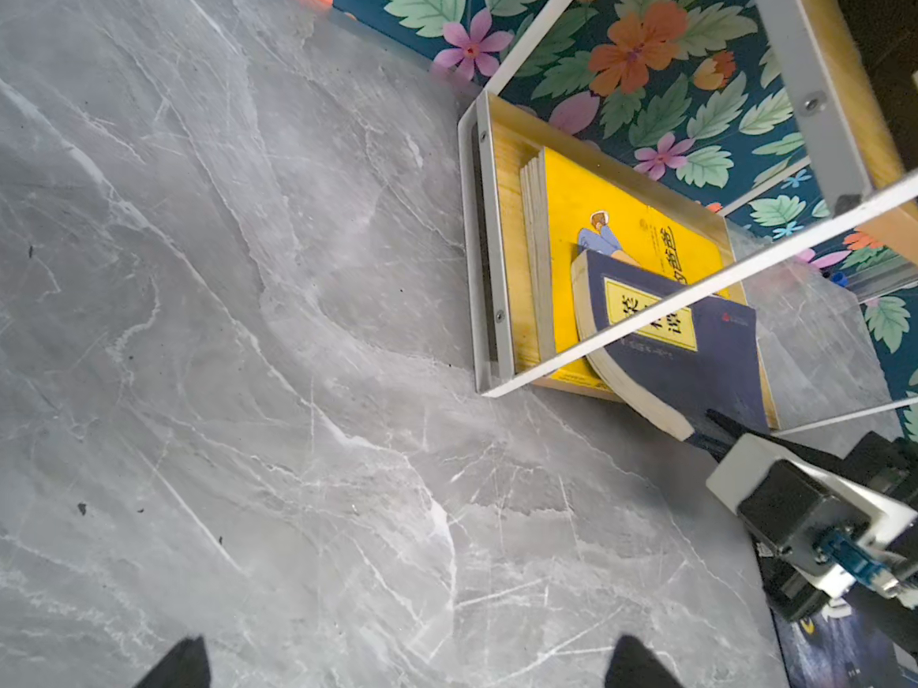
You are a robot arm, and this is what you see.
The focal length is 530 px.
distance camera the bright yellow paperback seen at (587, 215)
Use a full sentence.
The camera is separated from the bright yellow paperback seen at (587, 215) by 354 mm.
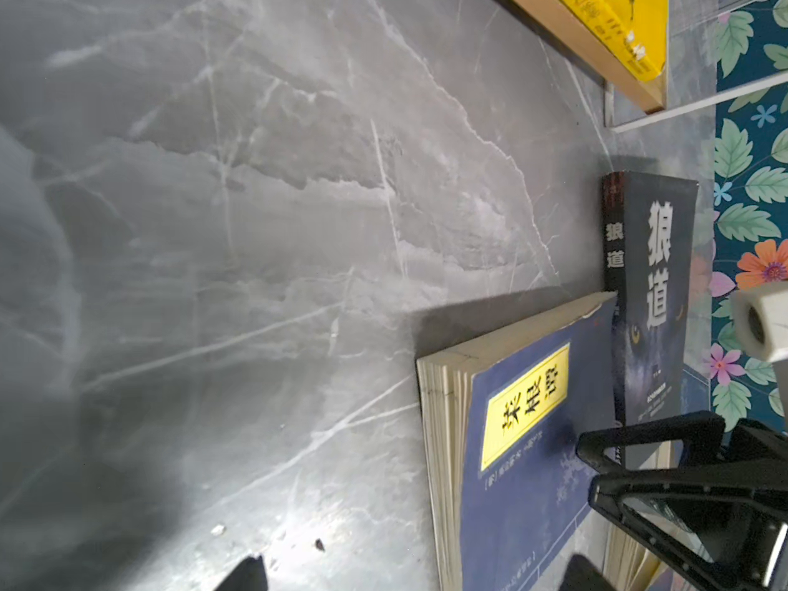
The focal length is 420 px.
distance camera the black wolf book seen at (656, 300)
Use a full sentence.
The camera is separated from the black wolf book seen at (656, 300) by 343 mm.
